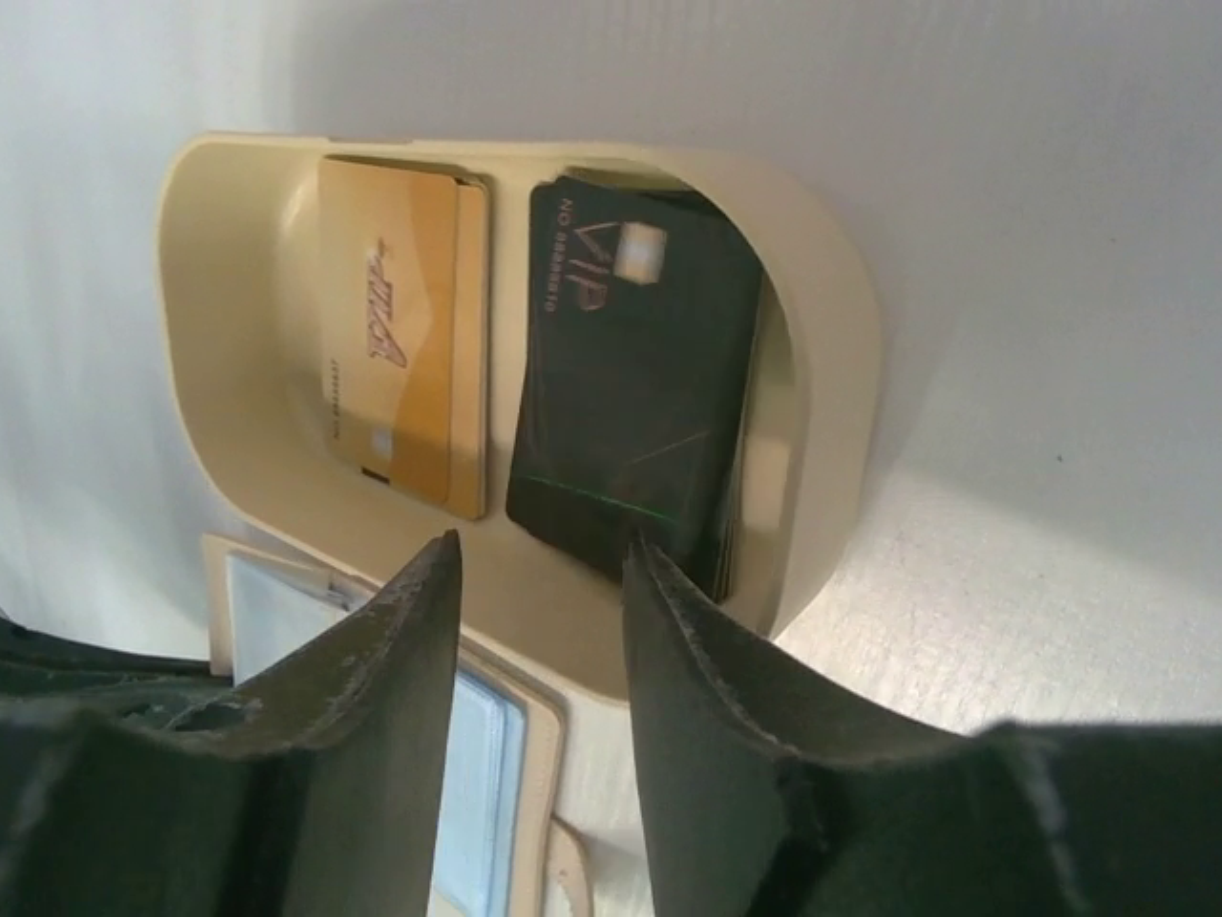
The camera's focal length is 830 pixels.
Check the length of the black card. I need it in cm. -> 8.6
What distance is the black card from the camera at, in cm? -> 17.0
